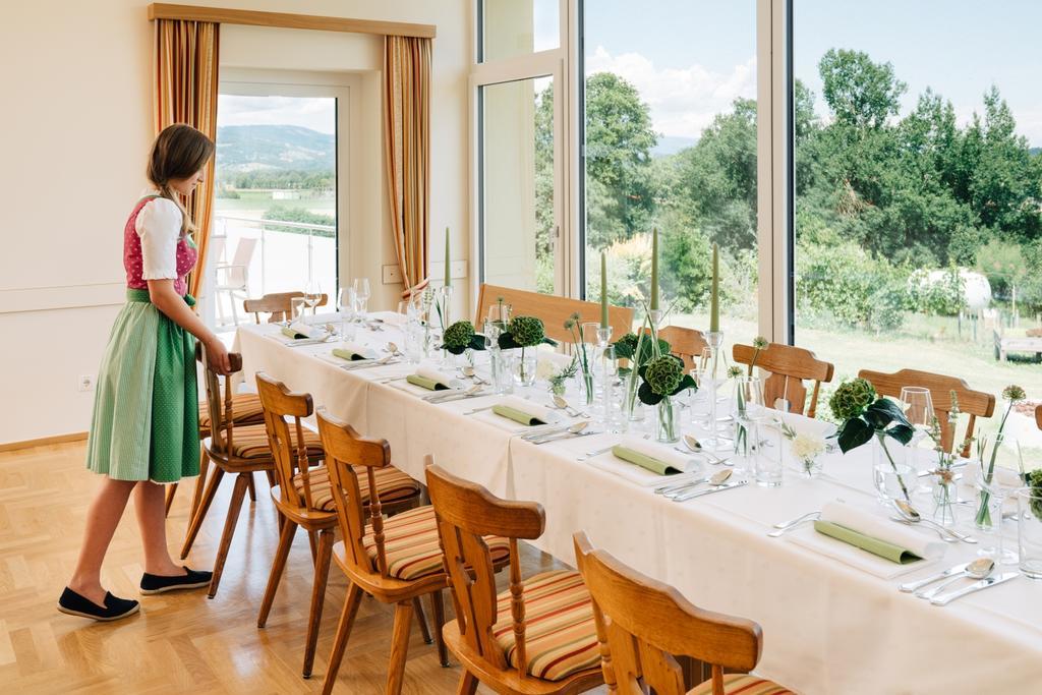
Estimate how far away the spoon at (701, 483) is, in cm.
235.2
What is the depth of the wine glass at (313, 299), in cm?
499.2
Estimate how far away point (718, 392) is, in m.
2.740
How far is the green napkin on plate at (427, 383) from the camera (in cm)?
346.0
